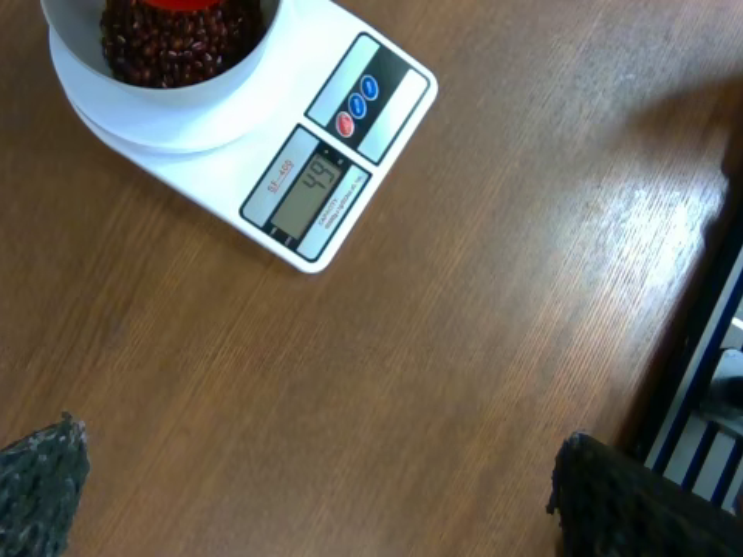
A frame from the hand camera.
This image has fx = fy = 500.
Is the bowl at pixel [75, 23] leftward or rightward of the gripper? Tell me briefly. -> Easy: left.
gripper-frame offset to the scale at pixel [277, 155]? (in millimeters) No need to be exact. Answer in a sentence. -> You'd move 31 millimeters to the left, 5 millimeters up and 236 millimeters forward.
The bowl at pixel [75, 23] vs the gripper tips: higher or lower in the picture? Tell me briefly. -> In the picture, the bowl at pixel [75, 23] appears higher than the gripper tips.
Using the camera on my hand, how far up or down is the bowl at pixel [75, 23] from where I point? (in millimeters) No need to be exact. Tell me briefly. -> Shift 78 millimeters up to line up.
